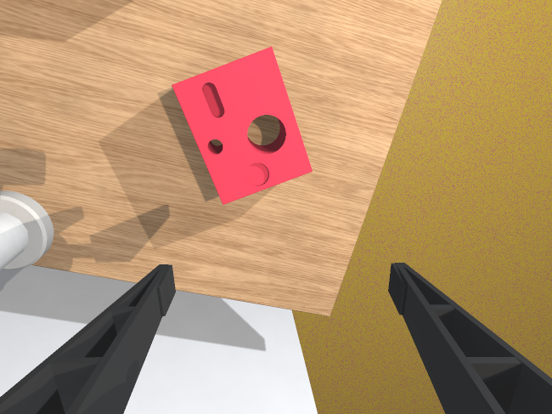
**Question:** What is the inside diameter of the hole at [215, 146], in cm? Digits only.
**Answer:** 1.5

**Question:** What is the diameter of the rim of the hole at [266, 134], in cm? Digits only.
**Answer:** 3.9

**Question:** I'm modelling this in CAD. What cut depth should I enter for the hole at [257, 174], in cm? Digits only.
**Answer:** 0.3

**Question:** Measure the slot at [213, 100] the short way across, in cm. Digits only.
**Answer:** 1.3

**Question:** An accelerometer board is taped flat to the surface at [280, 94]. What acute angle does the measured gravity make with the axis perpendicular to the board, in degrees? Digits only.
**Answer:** 0

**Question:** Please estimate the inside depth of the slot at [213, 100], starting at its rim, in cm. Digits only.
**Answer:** 1.2

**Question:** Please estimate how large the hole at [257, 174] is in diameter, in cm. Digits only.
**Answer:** 2.5

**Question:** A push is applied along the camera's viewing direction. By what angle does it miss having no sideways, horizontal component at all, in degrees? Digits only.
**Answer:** 20

